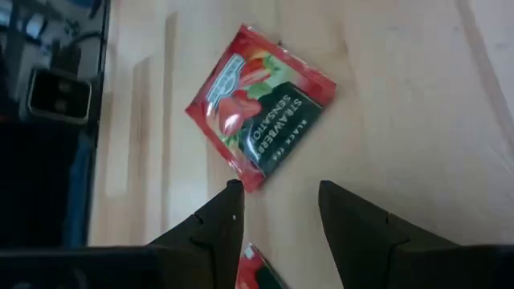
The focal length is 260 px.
how far to strafe and how far to raise or lower to aim at the red strawberry tea sachet located at (x=265, y=95)
Measure in metres.
Answer: Approximately 0.007 metres to the left and 0.033 metres up.
What distance is the red strawberry tea sachet located at (x=265, y=95) from the camera at, in metres?
Answer: Approximately 0.131 metres.
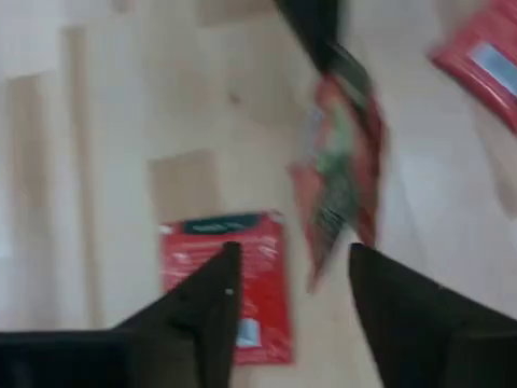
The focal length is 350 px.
how far to strafe and how far to raise or lower to aim at the red sachet located at (x=514, y=38)
Measure in metres.
Answer: Approximately 0.121 metres to the right and 0.069 metres up.
What distance is the red sachet located at (x=514, y=38) from the camera at, in metres?
Answer: Approximately 0.181 metres.
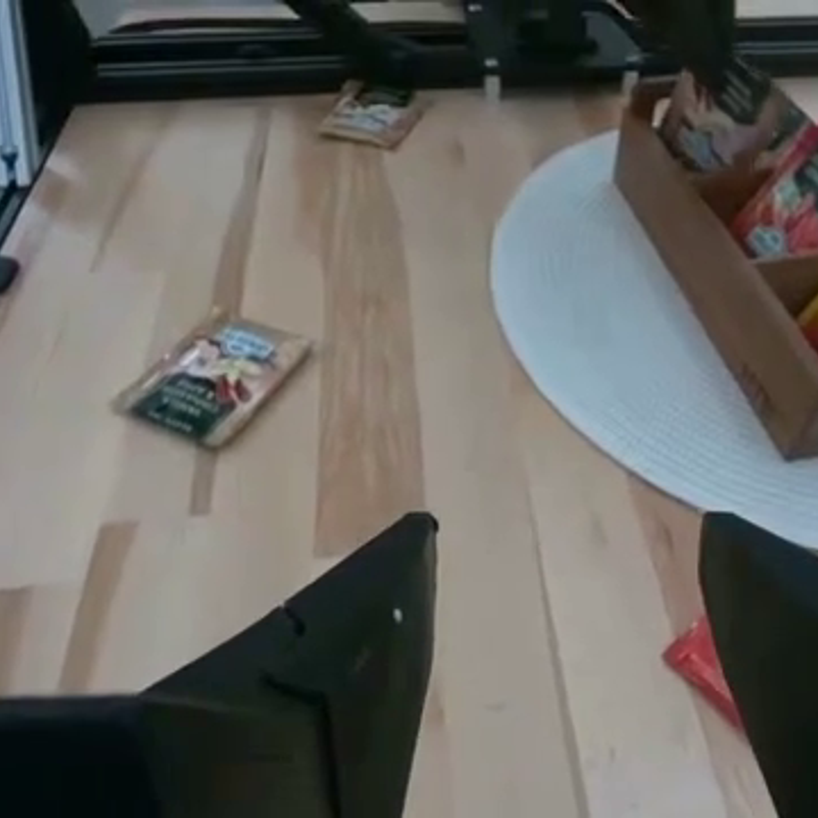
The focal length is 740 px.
how far to strafe and how far to raise or lower to aim at the red sachet located at (x=691, y=657)
Measure in metres.
Answer: Approximately 0.058 metres to the right and 0.121 metres down.
What distance is the red sachet located at (x=691, y=657) from the camera at, in metres?
Answer: Approximately 0.266 metres.
